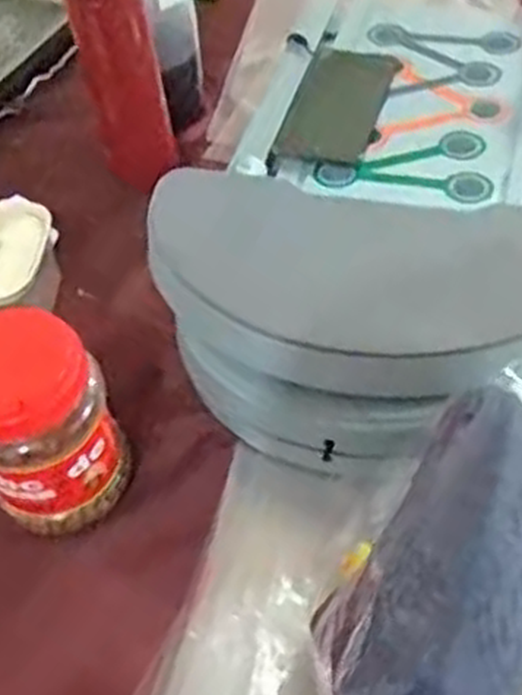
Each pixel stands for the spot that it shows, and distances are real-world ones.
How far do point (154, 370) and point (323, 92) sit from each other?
0.972ft

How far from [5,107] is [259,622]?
59.2cm

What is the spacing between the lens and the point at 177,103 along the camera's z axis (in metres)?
0.828

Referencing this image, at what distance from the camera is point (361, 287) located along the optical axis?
1.925 ft

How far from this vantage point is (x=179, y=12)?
0.773 meters

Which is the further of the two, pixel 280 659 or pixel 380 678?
pixel 280 659

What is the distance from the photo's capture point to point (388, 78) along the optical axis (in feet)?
2.553

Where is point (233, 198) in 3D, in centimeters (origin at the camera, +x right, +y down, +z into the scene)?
(-1.8, -10.0, 59.4)

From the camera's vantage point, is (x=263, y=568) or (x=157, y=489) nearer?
(x=263, y=568)

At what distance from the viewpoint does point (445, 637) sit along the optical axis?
0.419 meters

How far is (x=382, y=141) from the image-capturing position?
2.397ft

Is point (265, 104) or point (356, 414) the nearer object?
point (356, 414)

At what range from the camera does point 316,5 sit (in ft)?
3.002

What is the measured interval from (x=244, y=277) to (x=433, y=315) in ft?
0.419

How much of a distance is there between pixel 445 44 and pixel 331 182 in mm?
216

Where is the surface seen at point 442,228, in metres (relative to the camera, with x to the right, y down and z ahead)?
(0.118, -0.077, 0.571)

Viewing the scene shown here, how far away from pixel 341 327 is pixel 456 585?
21.3 centimetres

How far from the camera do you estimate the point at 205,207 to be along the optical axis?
599mm

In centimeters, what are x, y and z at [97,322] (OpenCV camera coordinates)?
(-13.0, -2.0, 71.0)

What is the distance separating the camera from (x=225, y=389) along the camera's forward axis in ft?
1.950

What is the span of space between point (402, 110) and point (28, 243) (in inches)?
12.97

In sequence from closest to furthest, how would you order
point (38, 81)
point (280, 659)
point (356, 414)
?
point (280, 659), point (356, 414), point (38, 81)

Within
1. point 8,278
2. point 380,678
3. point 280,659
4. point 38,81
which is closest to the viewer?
point 380,678
